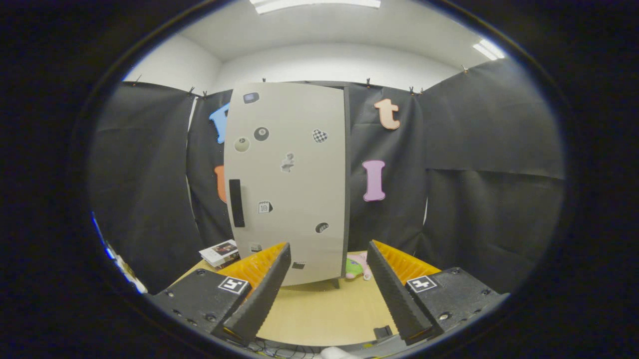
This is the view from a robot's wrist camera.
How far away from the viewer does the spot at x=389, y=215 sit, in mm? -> 1099 mm
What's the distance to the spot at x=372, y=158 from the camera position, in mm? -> 1058 mm
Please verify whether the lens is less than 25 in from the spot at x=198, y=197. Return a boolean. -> False
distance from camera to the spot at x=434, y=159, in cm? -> 94.1 cm
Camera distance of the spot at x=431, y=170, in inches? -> 38.9 in
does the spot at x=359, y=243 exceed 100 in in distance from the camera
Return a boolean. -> False
